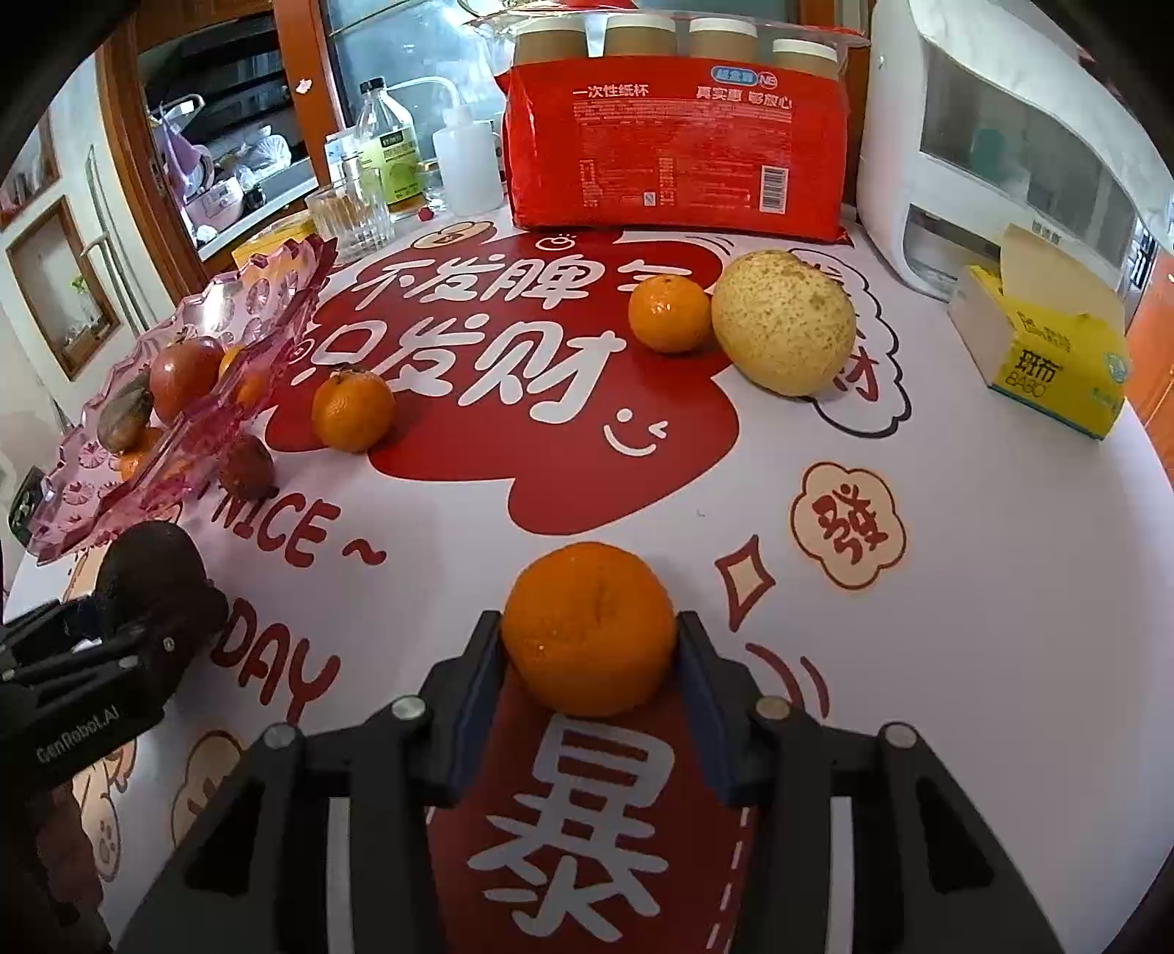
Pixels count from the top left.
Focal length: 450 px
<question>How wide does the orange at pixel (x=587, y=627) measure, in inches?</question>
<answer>1.7 inches.</answer>
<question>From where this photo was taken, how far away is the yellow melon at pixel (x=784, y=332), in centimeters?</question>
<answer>15.5 centimeters.</answer>
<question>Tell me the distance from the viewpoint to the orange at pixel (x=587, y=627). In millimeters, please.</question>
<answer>99 millimeters.</answer>
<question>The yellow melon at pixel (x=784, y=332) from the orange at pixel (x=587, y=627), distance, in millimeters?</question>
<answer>135 millimeters.</answer>
